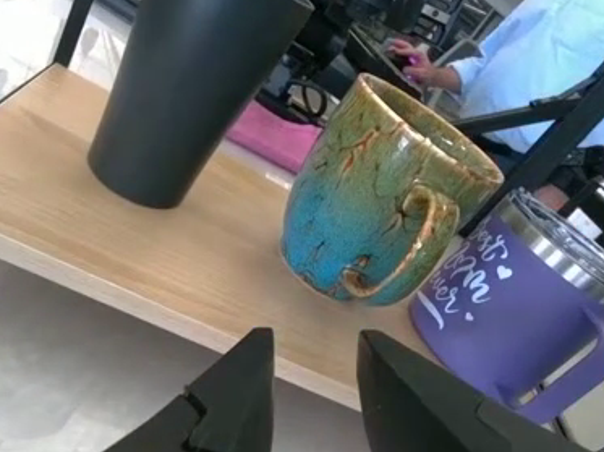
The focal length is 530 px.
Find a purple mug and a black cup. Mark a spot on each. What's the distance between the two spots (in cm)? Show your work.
Purple mug: pixel (525, 294), depth ≈ 31.4 cm
Black cup: pixel (187, 83), depth ≈ 23.8 cm
Offset in the image plane ≈ 21.6 cm
Depth offset = 31.4 − 23.8 = 7.6 cm
Distance = √(offset in the image plane² + depth offset²) = √(21.6² + 7.6²) = 22.9 cm
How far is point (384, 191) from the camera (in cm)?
25.7
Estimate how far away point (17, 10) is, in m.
0.446
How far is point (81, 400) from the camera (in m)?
0.231
